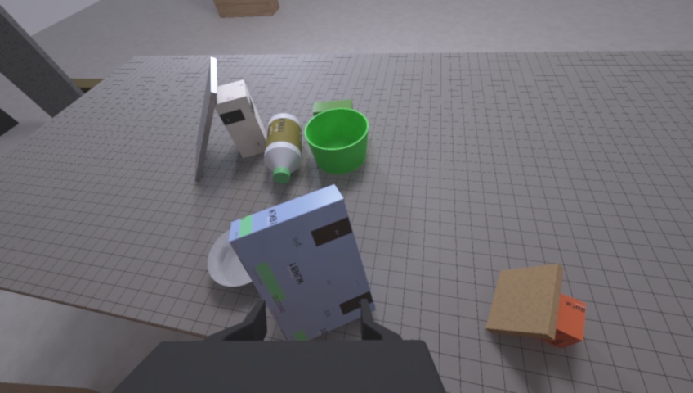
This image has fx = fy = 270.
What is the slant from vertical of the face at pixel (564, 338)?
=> 0°
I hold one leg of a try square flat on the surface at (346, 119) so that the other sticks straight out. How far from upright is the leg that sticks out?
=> 84°
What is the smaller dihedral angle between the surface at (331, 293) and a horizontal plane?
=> 67°
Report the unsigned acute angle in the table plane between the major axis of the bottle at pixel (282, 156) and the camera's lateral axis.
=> 85°
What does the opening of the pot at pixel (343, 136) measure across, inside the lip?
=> 11.3 centimetres
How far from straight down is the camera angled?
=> 38°
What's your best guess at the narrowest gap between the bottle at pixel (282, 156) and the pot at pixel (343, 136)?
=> 1.8 centimetres
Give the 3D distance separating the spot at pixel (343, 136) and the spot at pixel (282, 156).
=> 15.5 centimetres
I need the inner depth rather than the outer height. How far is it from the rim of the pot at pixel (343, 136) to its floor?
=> 6.6 centimetres
